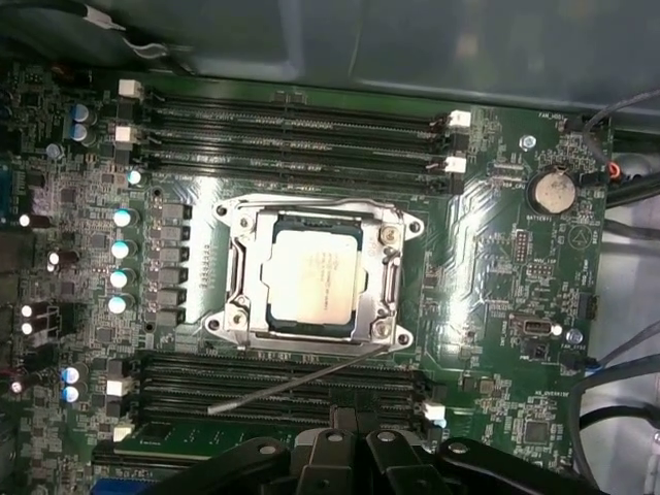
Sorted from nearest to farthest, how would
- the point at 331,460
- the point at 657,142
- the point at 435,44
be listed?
the point at 331,460 < the point at 435,44 < the point at 657,142

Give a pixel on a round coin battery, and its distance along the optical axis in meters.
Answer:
[549,190], 0.200 meters

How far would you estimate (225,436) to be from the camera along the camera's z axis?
199 millimetres

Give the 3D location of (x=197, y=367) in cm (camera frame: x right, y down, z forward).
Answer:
(-6.6, 5.8, 20.4)

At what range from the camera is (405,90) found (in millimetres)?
197

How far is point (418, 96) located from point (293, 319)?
0.412 ft

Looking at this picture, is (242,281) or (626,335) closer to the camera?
(242,281)

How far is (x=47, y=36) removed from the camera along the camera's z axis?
16.7 centimetres

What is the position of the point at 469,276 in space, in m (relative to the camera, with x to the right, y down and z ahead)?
(0.071, 0.012, 0.208)

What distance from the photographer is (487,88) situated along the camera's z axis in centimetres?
19.0

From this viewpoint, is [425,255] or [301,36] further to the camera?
[425,255]

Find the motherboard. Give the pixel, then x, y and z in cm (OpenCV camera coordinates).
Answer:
(495,279), at (8.5, 1.4, 20.8)

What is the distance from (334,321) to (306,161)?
3.11 inches

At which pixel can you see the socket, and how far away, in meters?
(311, 276), 0.197 meters

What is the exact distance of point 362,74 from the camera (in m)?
0.186

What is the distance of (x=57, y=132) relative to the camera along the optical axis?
7.80 inches

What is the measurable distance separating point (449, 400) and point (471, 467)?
0.114 metres

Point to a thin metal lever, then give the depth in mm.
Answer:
(294, 383), 205 mm

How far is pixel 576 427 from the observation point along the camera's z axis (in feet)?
0.677

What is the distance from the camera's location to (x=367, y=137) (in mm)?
199
